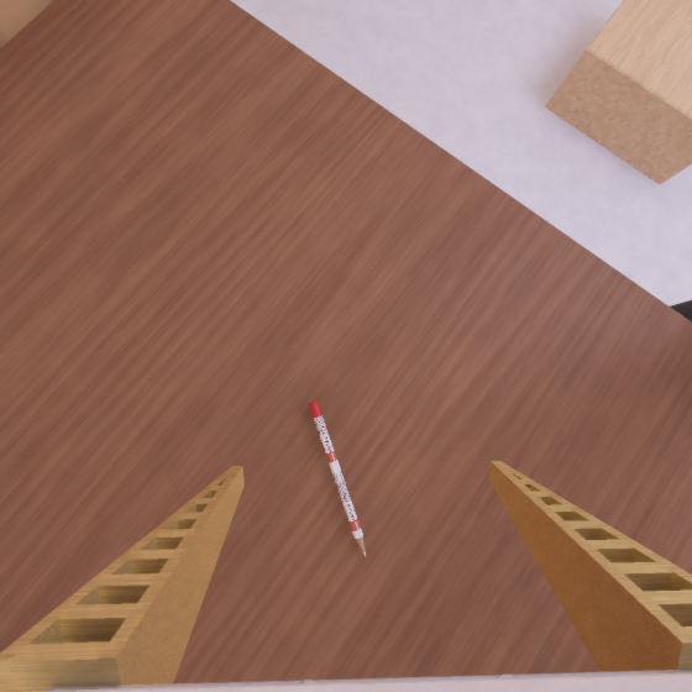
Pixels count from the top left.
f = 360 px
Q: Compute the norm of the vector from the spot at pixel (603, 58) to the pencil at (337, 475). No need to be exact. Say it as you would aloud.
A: One hundred thirty-two centimetres.
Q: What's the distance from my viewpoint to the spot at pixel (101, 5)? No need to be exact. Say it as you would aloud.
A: Thirty-six centimetres.
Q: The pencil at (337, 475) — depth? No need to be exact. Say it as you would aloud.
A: Twenty-nine centimetres.
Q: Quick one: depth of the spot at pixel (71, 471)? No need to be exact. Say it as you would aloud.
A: Twenty-nine centimetres.
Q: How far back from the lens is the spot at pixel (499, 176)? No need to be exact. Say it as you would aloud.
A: One hundred thirteen centimetres.
